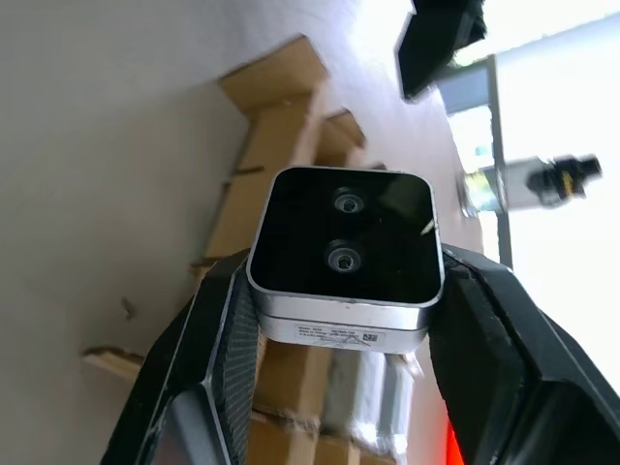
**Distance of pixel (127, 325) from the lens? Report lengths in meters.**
Roughly 0.133 meters.

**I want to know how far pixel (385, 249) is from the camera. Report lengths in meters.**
Close to 0.086 meters.

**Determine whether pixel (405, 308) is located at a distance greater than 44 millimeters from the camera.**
yep

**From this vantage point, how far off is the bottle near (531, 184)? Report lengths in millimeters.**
It's roughly 593 millimeters from the lens.

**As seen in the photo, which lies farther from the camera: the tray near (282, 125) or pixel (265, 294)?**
The tray near (282, 125).

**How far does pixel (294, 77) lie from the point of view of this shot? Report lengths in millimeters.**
That's 176 millimeters.

